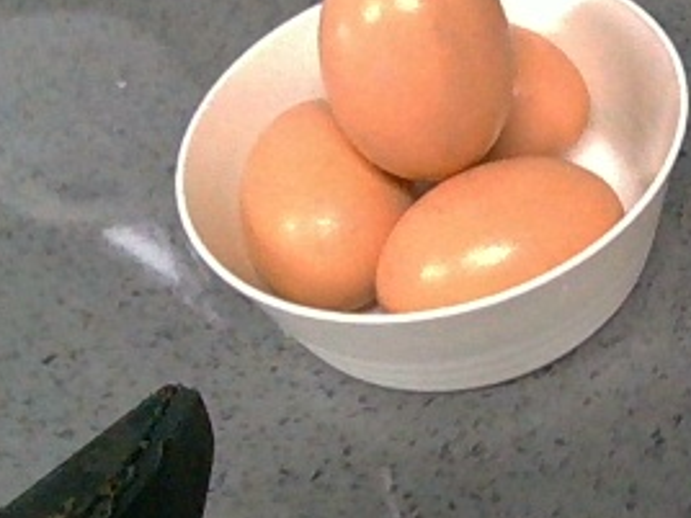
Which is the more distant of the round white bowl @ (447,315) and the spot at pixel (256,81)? the spot at pixel (256,81)
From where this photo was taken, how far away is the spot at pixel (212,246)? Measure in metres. 0.234 metres
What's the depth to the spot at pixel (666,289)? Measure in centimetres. 23.9 centimetres
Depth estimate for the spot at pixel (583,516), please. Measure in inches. 8.3 inches
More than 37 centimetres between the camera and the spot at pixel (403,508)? nope
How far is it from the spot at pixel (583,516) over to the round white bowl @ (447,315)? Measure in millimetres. 54 millimetres
